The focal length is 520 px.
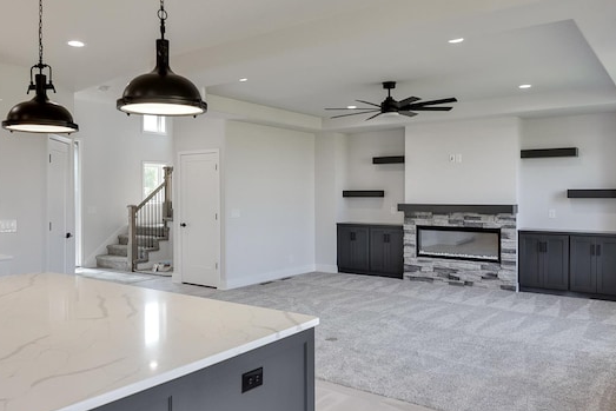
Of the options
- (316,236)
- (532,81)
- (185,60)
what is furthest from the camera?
(316,236)

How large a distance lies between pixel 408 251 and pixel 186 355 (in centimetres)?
716

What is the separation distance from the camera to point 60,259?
577 centimetres

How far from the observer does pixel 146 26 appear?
4.08 metres

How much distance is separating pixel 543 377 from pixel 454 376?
69 centimetres

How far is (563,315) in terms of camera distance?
612 centimetres

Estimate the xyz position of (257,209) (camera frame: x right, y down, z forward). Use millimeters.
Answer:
(-817, 59, 8340)

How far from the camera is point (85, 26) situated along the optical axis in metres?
4.04

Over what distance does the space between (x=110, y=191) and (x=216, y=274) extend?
3.97m

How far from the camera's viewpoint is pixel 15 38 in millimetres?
4328

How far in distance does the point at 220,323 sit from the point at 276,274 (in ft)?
21.9

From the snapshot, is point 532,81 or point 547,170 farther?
point 547,170

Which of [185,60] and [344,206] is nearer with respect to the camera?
[185,60]

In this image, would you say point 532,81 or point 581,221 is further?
point 581,221

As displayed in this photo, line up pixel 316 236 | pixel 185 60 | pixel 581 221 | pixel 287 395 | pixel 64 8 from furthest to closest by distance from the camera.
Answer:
pixel 316 236, pixel 581 221, pixel 185 60, pixel 64 8, pixel 287 395

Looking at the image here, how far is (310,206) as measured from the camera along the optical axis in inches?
376

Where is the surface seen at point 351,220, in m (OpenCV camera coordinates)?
(0.82, 0.29, 9.74)

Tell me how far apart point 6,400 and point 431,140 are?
776cm

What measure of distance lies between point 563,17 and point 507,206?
449cm

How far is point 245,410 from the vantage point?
6.12ft

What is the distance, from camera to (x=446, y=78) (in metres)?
6.04

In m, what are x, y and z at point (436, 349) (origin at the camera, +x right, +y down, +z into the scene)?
(1.19, 1.33, 4.76)

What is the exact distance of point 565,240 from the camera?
7188 mm
